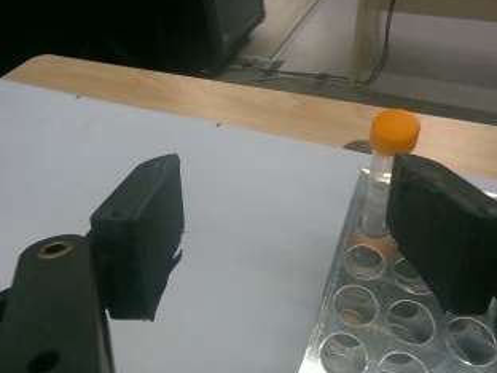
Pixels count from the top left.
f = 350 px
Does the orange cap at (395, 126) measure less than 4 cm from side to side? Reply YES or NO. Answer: YES.
